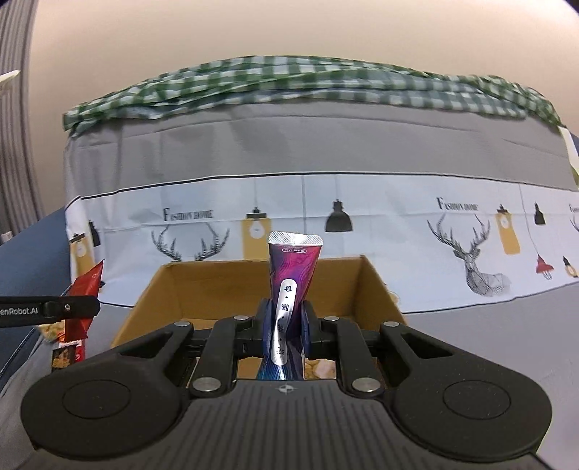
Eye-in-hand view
Query: Straight-line distance, the point at x=159, y=35 to the slim purple sachet at pixel x=290, y=289? Use a full sentence.
Result: The vector from the point at x=159, y=35 to the slim purple sachet at pixel x=290, y=289 has a length of 87.7 centimeters.
Query: The slim purple sachet at pixel x=290, y=289 is how far from the camera? Use a full sentence.
Result: The scene depth at the slim purple sachet at pixel x=290, y=289 is 12.5 centimeters.
Query: How far is the point at x=389, y=75 located from the point at x=214, y=36? Use a full sentence.
Result: The vector from the point at x=389, y=75 to the point at x=214, y=36 has a length of 49.8 centimeters.
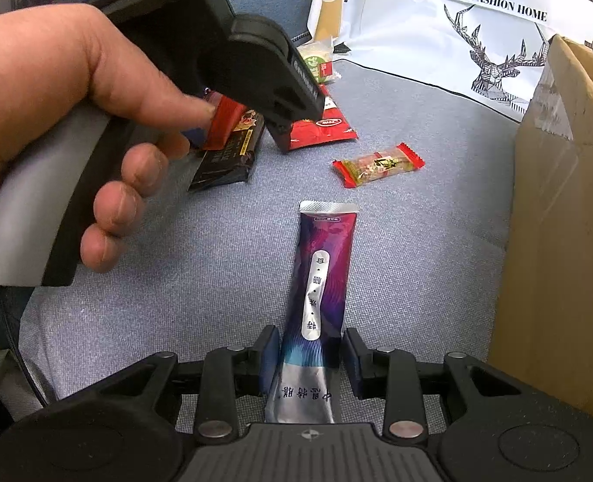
Query: Straight-line distance, the point at x=35, y=263 to the grey cushion at pixel x=423, y=237? Use a full sentence.
Result: The vector from the point at x=35, y=263 to the grey cushion at pixel x=423, y=237 has a length of 23.5 centimeters.
Query: The point at x=166, y=213 is how far from the camera? Use a full sentence.
Result: The scene depth at the point at x=166, y=213 is 25.9 centimeters.
Query: How far is the point at x=166, y=213 located from the point at x=375, y=362? Use a full sentence.
Result: The vector from the point at x=166, y=213 to the point at x=375, y=362 has a length of 22.1 centimeters.
